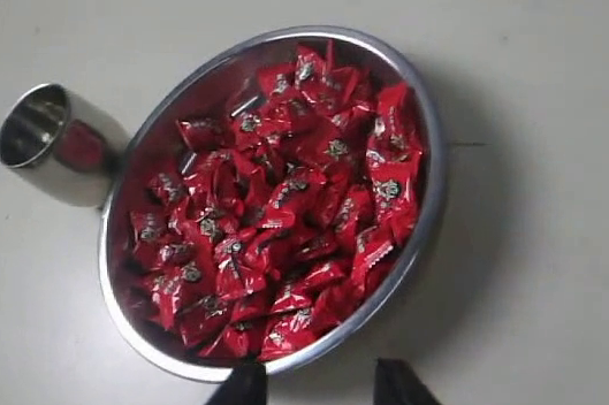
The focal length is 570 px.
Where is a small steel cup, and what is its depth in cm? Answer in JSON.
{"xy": [58, 140], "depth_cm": 38.0}
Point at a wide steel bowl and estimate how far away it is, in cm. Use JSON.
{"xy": [225, 77], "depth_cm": 39.9}
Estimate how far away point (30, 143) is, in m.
0.416
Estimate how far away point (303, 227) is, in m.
0.320
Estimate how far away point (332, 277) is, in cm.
30.3
